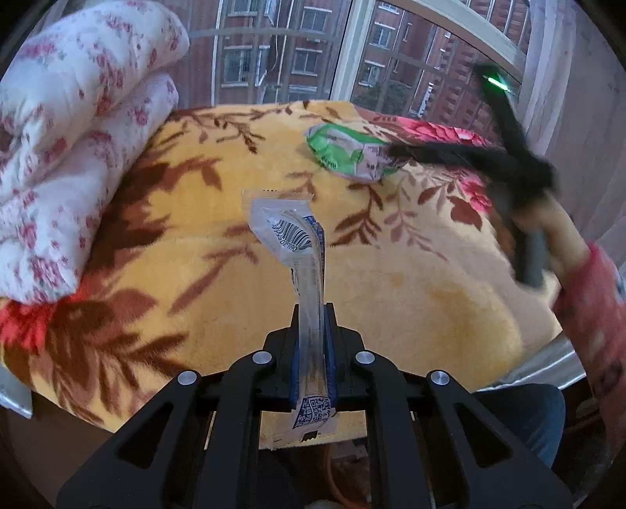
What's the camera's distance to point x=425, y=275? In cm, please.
Approx. 24.9 centimeters.
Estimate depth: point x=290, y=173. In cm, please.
Approx. 33.8 centimeters.
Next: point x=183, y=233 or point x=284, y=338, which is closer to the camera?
Point x=284, y=338.
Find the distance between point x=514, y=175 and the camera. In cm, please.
Approx. 12.8 centimeters.
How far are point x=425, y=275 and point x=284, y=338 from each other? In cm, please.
Approx. 20.8 centimeters.
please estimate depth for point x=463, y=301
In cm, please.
Approx. 22.8 centimeters.
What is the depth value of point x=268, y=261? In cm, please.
Approx. 22.6 centimeters.
